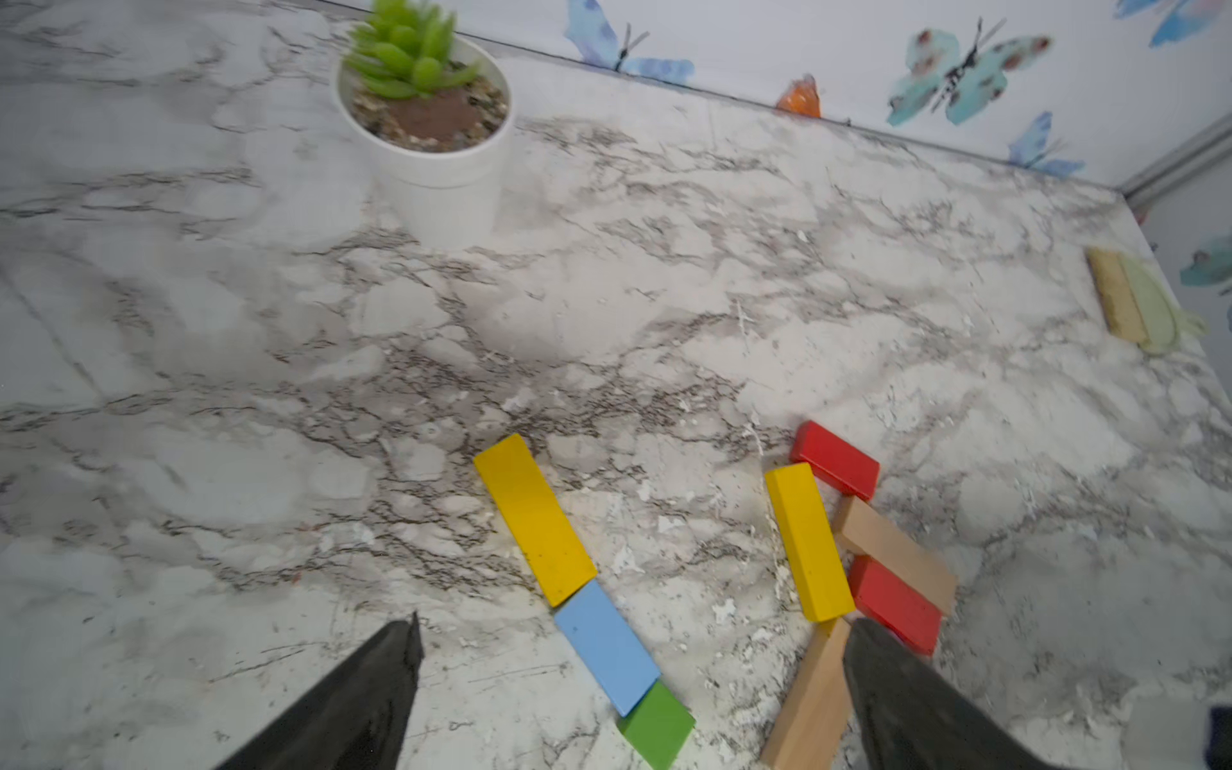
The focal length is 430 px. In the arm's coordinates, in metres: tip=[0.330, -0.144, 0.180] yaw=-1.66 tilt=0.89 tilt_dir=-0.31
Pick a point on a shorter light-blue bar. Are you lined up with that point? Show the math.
Shorter light-blue bar: pixel (607, 647)
Spot straight below the gripper: (548, 605)
Offset right in the image ≈ 0.032 m
Offset up in the image ≈ -0.020 m
Image right, in the arm's axes = (cos(yaw), sin(yaw)) = (cos(-1.66), sin(-1.66)) = (-0.089, -0.996)
Image up, in the arm's axes = (-sin(yaw), cos(yaw)) = (0.996, -0.089)
Move = offset right × image right + offset up × image up = 0.032 × (-0.089, -0.996) + (-0.020) × (0.996, -0.089) = (-0.023, -0.030) m
New position = tip + move = (0.330, -0.144) + (-0.023, -0.030) = (0.307, -0.174) m
Distance to move = √((-0.023)² + (-0.030)²) = 0.038 m
Lined up (within 0.02 m)? 0.038 ≥ 0.02, so no
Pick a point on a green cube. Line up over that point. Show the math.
Green cube: pixel (658, 723)
Spot straight below the gripper: (548, 605)
Offset right in the image ≈ 0.060 m
Offset up in the image ≈ -0.054 m
Image right, in the arm's axes = (cos(yaw), sin(yaw)) = (cos(-1.66), sin(-1.66)) = (-0.089, -0.996)
Image up, in the arm's axes = (-sin(yaw), cos(yaw)) = (0.996, -0.089)
Move = offset right × image right + offset up × image up = 0.060 × (-0.089, -0.996) + (-0.054) × (0.996, -0.089) = (-0.059, -0.055) m
New position = tip + move = (0.330, -0.144) + (-0.059, -0.055) = (0.271, -0.199) m
Distance to move = √((-0.059)² + (-0.055)²) = 0.081 m
Lined up to begin with (within 0.02 m)? 0.081 ≥ 0.02, so no
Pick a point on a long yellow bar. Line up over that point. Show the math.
Long yellow bar: pixel (534, 515)
Spot straight below the gripper: (548, 605)
Offset right in the image ≈ -0.010 m
Offset up in the image ≈ 0.043 m
Image right, in the arm's axes = (cos(yaw), sin(yaw)) = (cos(-1.66), sin(-1.66)) = (-0.089, -0.996)
Image up, in the arm's axes = (-sin(yaw), cos(yaw)) = (0.996, -0.089)
Move = offset right × image right + offset up × image up = -0.010 × (-0.089, -0.996) + 0.043 × (0.996, -0.089) = (0.044, 0.006) m
New position = tip + move = (0.330, -0.144) + (0.044, 0.006) = (0.374, -0.138) m
Distance to move = √(0.044² + 0.006²) = 0.044 m
Lined up to begin with (within 0.02 m)? 0.044 ≥ 0.02, so no
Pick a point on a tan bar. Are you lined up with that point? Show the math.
Tan bar: pixel (894, 554)
Spot straight below the gripper: (548, 605)
Offset right in the image ≈ 0.230 m
Offset up in the image ≈ 0.026 m
Image right, in the arm's axes = (cos(yaw), sin(yaw)) = (cos(-1.66), sin(-1.66)) = (-0.089, -0.996)
Image up, in the arm's axes = (-sin(yaw), cos(yaw)) = (0.996, -0.089)
Move = offset right × image right + offset up × image up = 0.230 × (-0.089, -0.996) + 0.026 × (0.996, -0.089) = (0.005, -0.231) m
New position = tip + move = (0.330, -0.144) + (0.005, -0.231) = (0.335, -0.375) m
Distance to move = √(0.005² + (-0.231)²) = 0.231 m
Lined up (within 0.02 m)? 0.231 ≥ 0.02, so no
